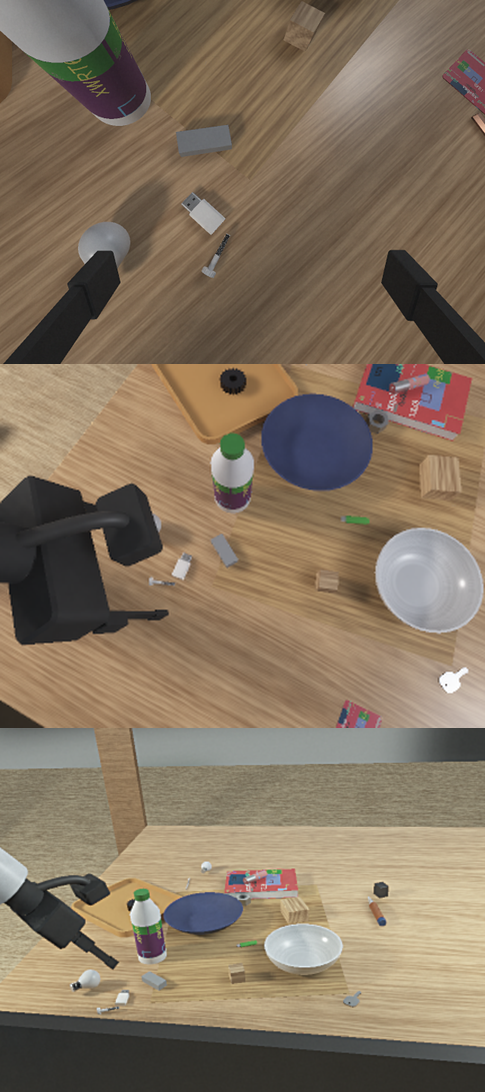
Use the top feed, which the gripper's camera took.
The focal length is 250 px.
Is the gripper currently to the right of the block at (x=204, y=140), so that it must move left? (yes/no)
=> Yes
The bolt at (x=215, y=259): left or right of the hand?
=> Hmm, left.
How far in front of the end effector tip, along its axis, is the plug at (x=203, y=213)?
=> 0.116 meters more.
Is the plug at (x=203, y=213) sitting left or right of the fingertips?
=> Left, I think.
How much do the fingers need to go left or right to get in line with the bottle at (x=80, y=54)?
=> About 0.100 meters to the left, I think.
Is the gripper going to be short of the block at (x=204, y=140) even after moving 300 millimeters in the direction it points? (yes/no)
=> No
